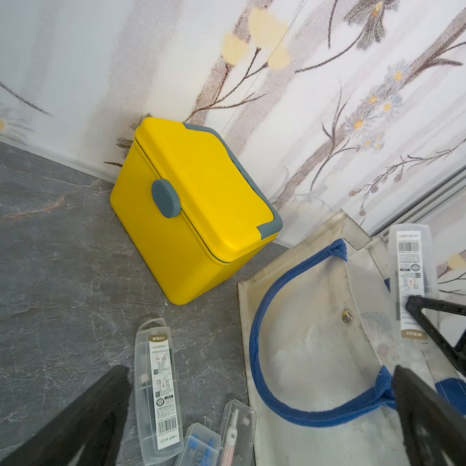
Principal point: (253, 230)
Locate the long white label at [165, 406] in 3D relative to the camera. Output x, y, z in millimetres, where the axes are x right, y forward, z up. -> (-106, 288, -183)
